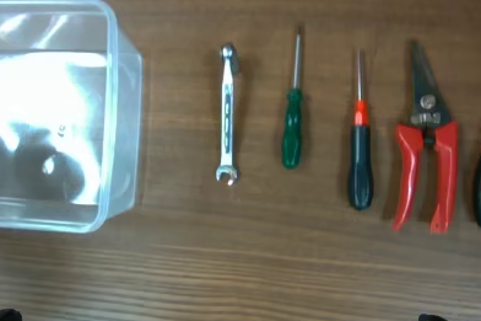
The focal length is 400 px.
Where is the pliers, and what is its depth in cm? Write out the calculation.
Location: (433, 127)
Endpoints: (396, 136), (456, 138)
Size in pixels = √((456 − 396)² + (138 − 136)²) = 60 px
Physical size ≈ 5.0 cm
Distance from the camera = focal length × physical size / size in pixels = 400 × 5.0 / 60 = 33.3 cm
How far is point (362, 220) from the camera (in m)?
0.37
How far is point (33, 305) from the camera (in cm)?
43.0
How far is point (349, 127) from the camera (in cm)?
37.5
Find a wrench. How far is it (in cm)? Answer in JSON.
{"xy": [226, 169], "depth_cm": 38.7}
